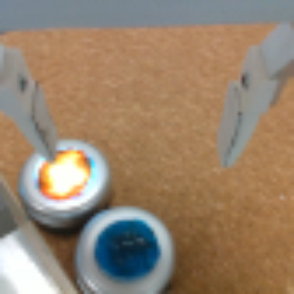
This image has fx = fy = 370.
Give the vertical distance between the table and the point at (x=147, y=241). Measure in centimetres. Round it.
4
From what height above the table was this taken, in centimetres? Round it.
29
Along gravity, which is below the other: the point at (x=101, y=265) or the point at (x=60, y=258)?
point at (x=60, y=258)
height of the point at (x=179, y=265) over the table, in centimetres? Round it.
0
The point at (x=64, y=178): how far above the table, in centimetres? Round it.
4
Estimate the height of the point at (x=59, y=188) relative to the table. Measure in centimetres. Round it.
4
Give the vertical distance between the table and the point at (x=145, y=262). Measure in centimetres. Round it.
4
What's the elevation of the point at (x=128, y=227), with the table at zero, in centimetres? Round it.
4
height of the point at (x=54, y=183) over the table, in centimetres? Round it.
4
